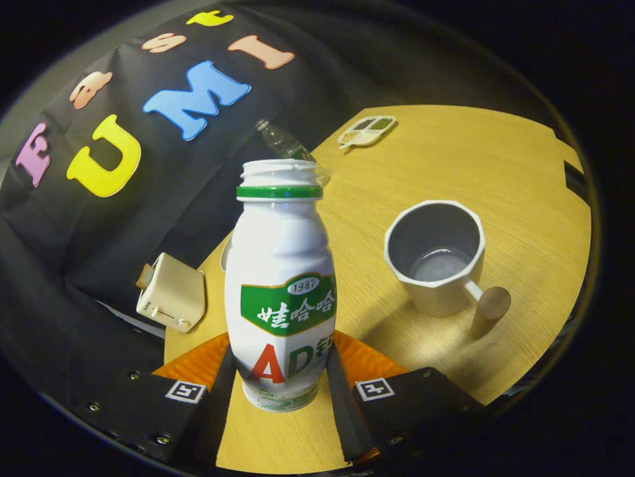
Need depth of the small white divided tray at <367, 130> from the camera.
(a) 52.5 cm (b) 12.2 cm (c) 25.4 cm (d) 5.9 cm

(a) 52.5 cm

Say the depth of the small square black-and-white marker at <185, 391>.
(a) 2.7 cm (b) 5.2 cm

(b) 5.2 cm

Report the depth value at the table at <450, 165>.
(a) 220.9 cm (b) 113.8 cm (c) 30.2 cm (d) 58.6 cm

(c) 30.2 cm

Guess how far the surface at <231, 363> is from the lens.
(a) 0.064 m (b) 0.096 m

(b) 0.096 m

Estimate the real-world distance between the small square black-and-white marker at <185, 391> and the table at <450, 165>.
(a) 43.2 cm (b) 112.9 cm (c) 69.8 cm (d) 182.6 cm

(a) 43.2 cm

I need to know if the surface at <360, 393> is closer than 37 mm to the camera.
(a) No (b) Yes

(a) No

